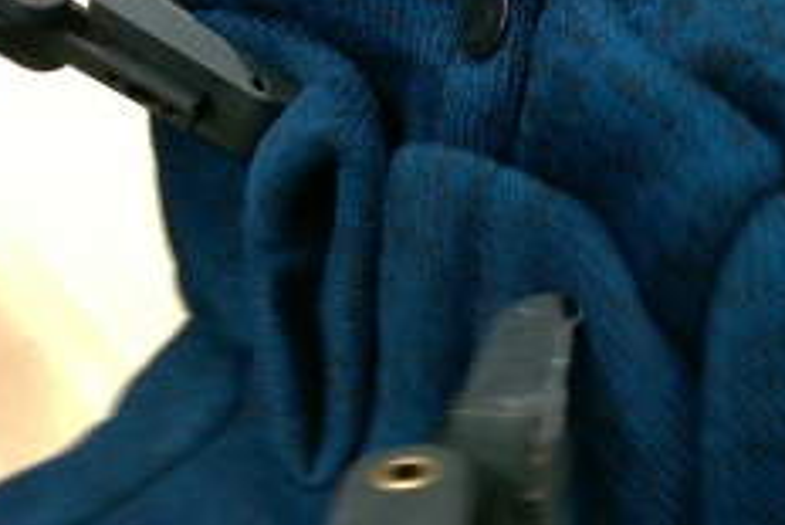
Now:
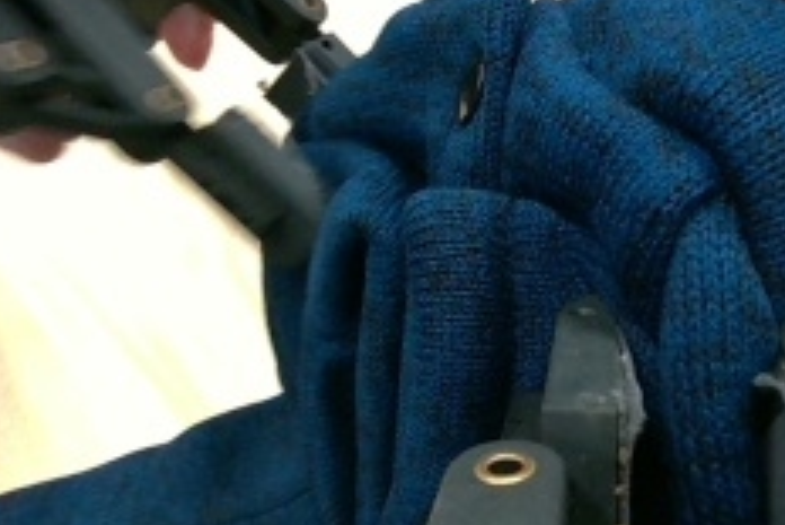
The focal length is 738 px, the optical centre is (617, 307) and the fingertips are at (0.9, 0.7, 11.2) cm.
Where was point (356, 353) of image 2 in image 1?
[325, 277]
